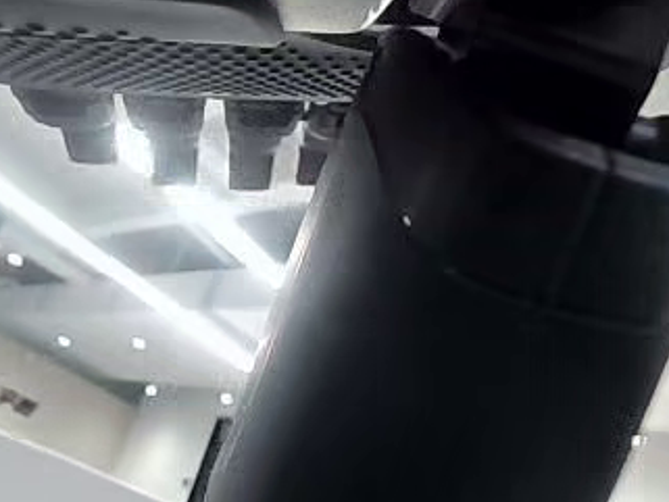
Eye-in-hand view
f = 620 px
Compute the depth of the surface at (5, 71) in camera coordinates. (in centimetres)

9.4 centimetres.

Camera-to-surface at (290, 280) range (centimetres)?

6.0 centimetres.

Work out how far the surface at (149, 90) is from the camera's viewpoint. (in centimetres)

11.0 centimetres.

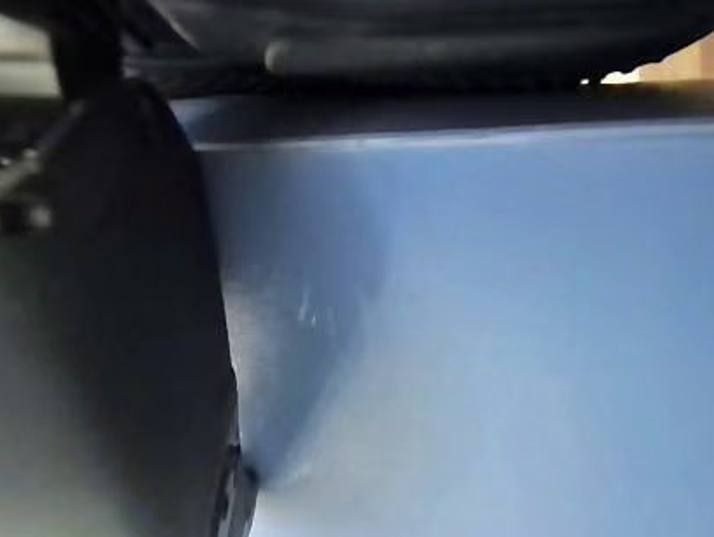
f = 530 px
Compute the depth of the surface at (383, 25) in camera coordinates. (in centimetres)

6.2 centimetres.

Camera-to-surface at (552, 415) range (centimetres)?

7.4 centimetres.

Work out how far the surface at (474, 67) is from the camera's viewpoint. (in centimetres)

6.9 centimetres.

